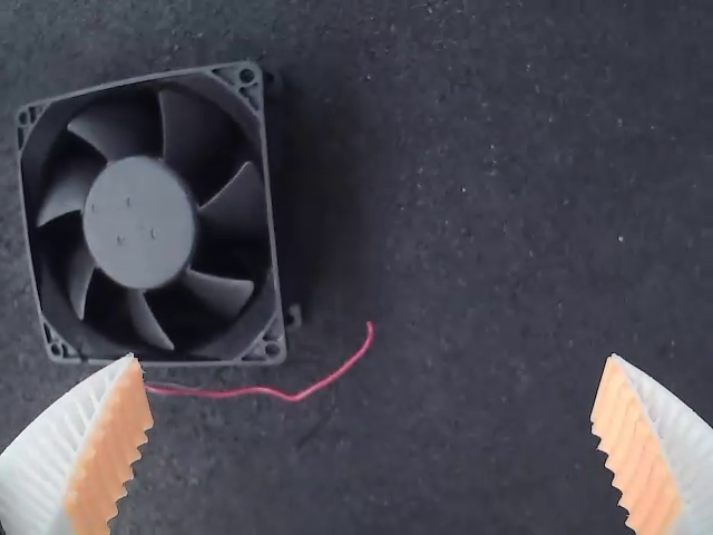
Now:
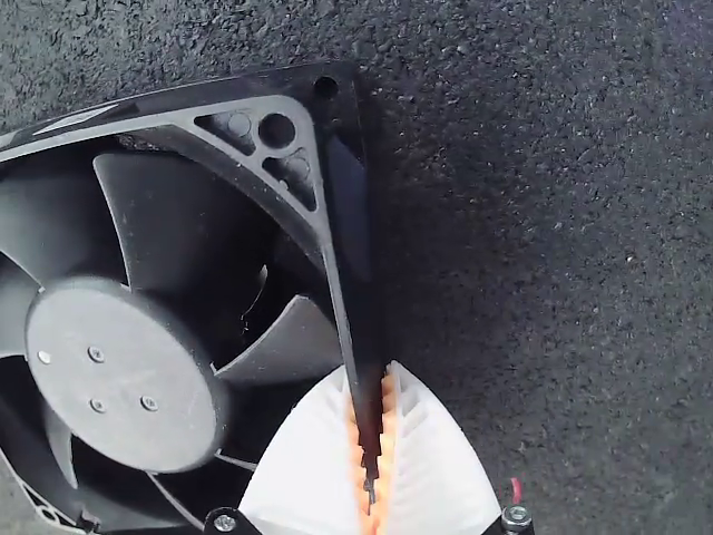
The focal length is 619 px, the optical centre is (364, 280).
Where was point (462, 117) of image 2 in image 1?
[332, 91]
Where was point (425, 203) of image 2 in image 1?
[312, 137]
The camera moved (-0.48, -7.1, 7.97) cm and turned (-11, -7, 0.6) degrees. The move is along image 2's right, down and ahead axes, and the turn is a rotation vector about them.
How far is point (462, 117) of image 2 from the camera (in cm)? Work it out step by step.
Match in image 1: (332, 91)
Lens distortion: too large to triangulate
Depth ≈ 9.9 cm
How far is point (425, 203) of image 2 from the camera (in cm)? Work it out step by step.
Match in image 1: (312, 137)
Lens distortion: small
With the camera's turn undone = (312, 137) rotated by (11, 7, -0.6) degrees = (385, 5)
Disparity in y = 5 − 203 = -198 px
Pixels from centre = 5 − 280 = -275 px
Depth = (focal length × move down − pixels from centre × move ahead) ÷ disparity = (619 × (-7.1) − (-275) × 7.97) ÷ (-198) = (-4394.9 − (-2191.75)) ÷ (-198) = -2203.15 ÷ (-198) = 11.1 cm
